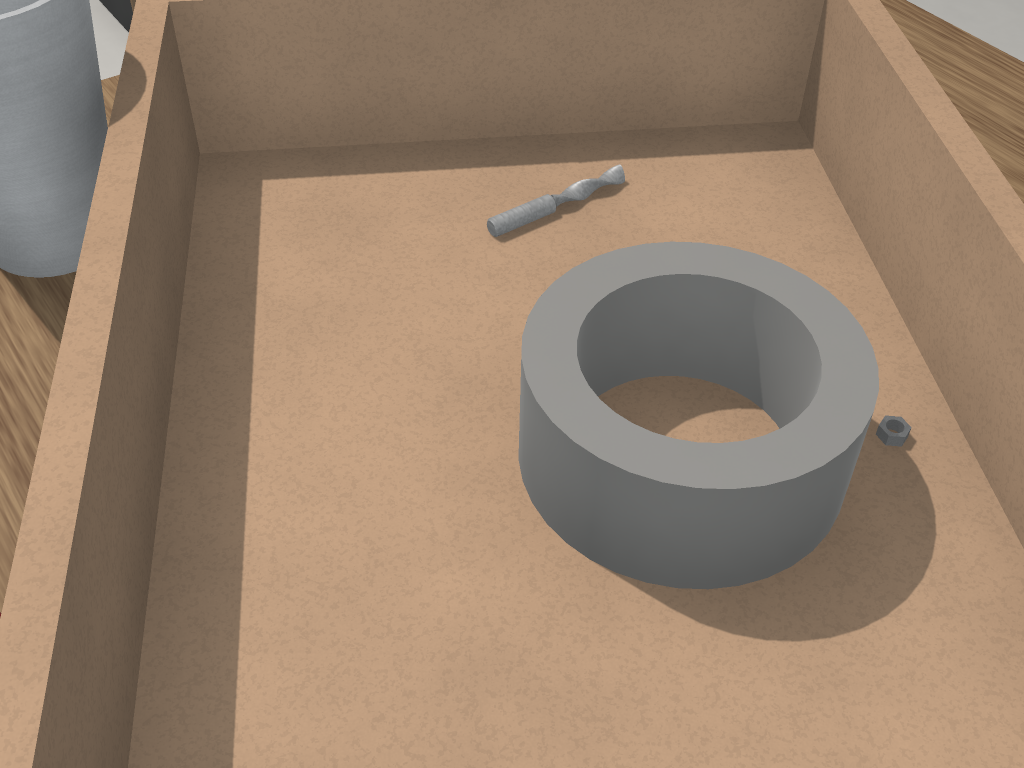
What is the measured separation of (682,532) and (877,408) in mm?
115

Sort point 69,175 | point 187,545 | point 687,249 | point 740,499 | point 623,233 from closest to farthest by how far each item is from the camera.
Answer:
point 740,499
point 187,545
point 687,249
point 69,175
point 623,233

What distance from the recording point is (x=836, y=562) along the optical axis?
36.9cm

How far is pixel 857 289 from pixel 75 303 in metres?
0.290

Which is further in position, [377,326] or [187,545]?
[377,326]

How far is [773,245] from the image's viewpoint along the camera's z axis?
0.481 metres

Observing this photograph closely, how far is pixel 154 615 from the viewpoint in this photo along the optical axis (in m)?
0.352

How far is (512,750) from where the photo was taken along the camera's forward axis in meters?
0.323

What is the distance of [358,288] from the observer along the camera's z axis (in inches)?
18.05

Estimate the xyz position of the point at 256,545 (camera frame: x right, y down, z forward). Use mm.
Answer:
(-81, 51, 370)

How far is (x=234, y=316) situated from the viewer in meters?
0.446

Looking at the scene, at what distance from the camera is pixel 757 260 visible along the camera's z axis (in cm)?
39.8

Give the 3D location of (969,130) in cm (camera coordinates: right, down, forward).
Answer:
(16.1, -8.9, 41.3)

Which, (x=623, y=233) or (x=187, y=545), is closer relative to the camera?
(x=187, y=545)

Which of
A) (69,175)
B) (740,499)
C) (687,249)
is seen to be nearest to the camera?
(740,499)

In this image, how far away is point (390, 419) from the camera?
0.409 m

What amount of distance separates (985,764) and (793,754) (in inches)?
2.06

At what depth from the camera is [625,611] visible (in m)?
0.355

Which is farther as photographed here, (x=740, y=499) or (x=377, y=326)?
(x=377, y=326)

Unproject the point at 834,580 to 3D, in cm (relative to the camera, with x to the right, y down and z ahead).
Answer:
(10.0, 6.1, 36.4)

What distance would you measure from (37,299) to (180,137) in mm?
86

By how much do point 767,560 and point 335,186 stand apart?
255mm

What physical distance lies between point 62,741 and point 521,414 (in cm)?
16.9
